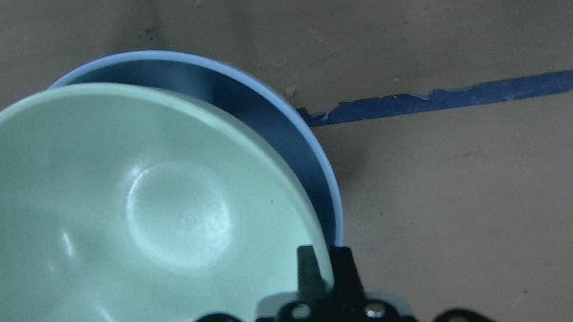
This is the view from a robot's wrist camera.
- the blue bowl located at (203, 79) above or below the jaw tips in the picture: Above
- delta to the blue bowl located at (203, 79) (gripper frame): Left by 5.0 centimetres; up by 7.0 centimetres; forward by 3.5 centimetres
